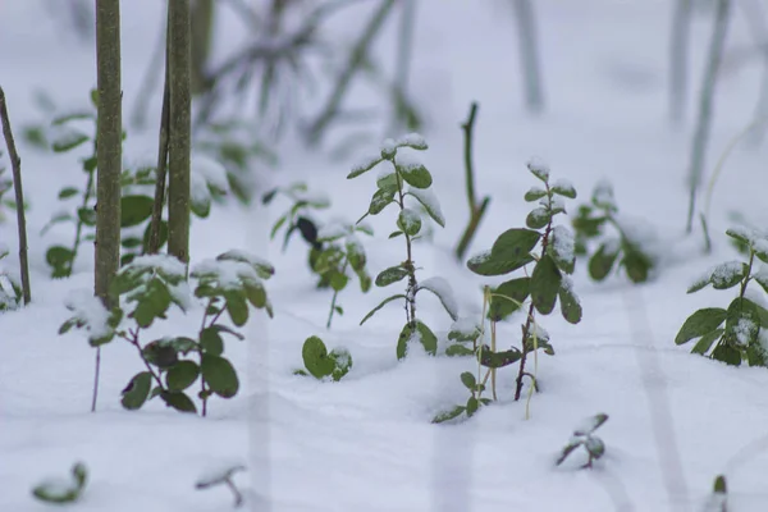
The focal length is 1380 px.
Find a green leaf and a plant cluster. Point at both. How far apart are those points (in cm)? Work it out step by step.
Green leaf: at (545, 284), depth ≈ 62.2 cm
Plant cluster: at (531, 283), depth ≈ 62.4 cm
Difference in the image plane ≈ 0.6 cm
Depth difference = 62.4 − 62.2 = 0.2 cm
Total distance = √(difference in the image plane² + depth difference²) = √(0.6² + 0.2²) = 0.6 cm
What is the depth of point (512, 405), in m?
0.630
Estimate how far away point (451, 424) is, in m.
0.618
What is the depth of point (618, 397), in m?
0.631
